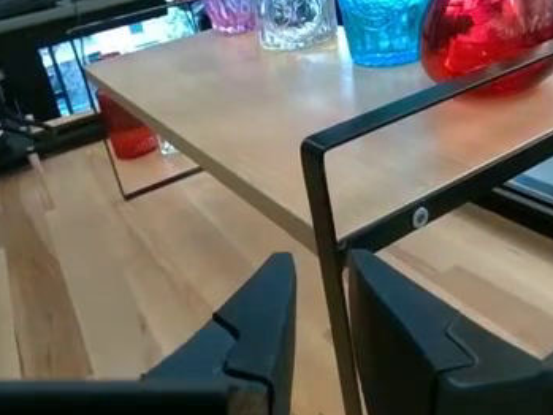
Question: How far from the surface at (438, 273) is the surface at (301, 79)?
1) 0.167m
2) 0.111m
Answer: 1

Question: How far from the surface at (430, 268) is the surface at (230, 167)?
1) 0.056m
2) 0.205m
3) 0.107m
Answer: 2

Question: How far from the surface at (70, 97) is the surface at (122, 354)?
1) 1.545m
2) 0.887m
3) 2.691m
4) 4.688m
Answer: 2

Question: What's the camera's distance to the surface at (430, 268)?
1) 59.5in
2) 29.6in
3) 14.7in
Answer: 3

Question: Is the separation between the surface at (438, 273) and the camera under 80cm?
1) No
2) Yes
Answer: 2

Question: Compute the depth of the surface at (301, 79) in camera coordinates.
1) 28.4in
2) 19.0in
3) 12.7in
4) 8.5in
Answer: 3

